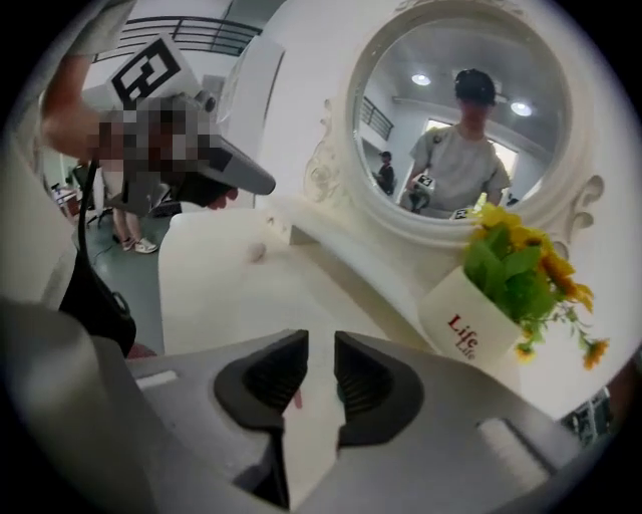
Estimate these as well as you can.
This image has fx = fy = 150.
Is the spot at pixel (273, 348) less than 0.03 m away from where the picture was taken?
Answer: Nope.
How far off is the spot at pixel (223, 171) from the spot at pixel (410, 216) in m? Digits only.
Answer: 0.286
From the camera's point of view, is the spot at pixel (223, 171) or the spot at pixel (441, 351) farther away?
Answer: spot at pixel (441, 351)
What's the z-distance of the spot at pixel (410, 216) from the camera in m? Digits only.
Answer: 0.250
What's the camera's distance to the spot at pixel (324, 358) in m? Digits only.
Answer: 0.188
